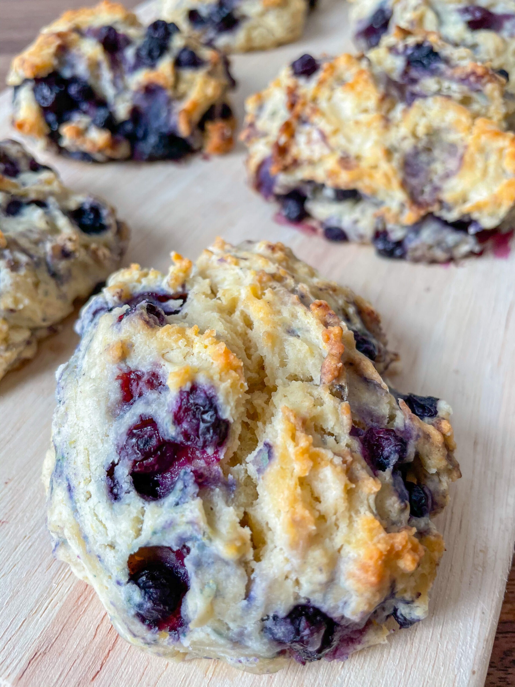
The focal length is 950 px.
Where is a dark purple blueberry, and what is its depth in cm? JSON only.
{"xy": [150, 459], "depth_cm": 17.2}
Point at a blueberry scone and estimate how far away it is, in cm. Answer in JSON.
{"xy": [246, 463], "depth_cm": 17.5}
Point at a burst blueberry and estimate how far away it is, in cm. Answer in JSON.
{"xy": [161, 587], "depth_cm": 16.8}
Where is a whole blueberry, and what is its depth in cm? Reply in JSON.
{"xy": [302, 631], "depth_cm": 16.8}
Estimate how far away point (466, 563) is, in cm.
19.5
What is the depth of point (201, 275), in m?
0.21
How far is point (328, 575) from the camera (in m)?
0.17
